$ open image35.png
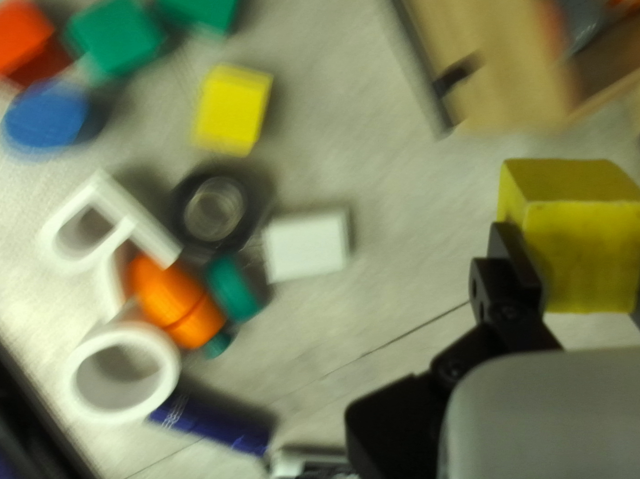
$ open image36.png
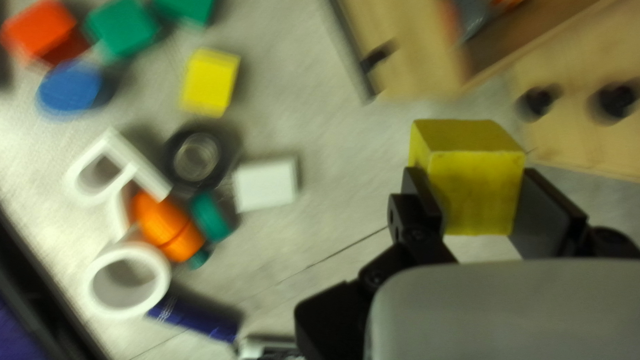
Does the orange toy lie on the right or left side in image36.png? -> Left
